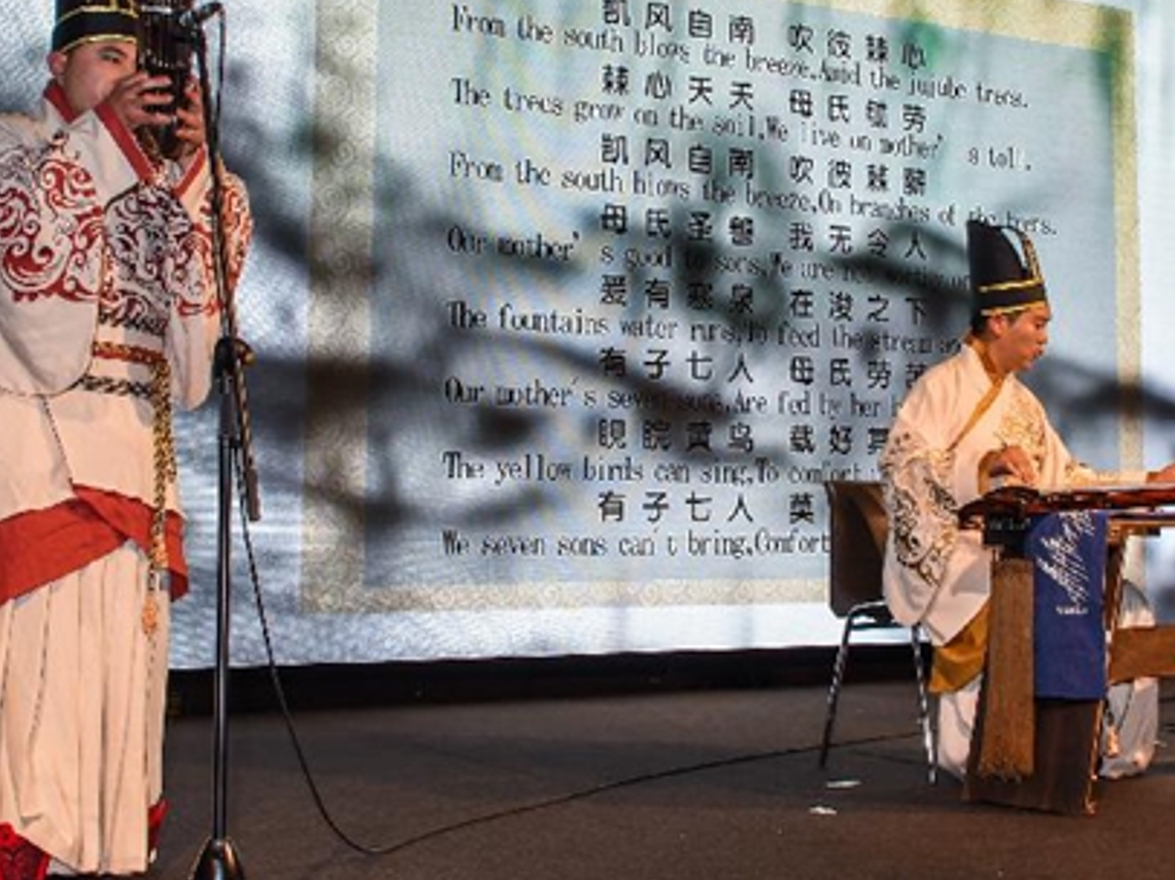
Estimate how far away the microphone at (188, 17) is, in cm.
274.6
